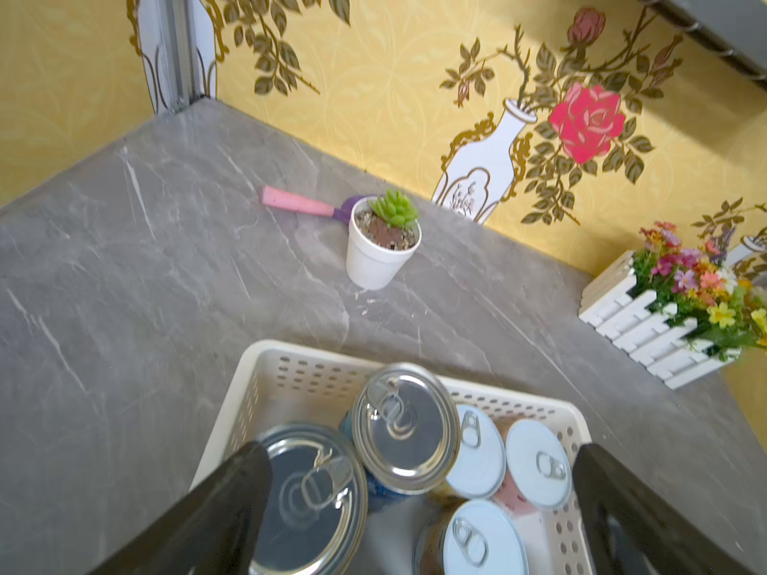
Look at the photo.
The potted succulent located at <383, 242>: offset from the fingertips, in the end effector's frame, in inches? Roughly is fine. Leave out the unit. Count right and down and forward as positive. -2, +2, +12
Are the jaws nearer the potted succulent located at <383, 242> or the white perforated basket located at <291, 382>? white perforated basket
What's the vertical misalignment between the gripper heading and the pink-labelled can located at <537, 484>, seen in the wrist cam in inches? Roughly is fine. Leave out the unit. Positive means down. +8
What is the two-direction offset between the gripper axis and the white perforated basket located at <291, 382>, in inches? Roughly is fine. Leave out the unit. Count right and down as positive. -5, +5
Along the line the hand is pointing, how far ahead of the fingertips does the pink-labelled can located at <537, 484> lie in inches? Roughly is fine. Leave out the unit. 5
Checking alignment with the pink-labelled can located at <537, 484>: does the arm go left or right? right
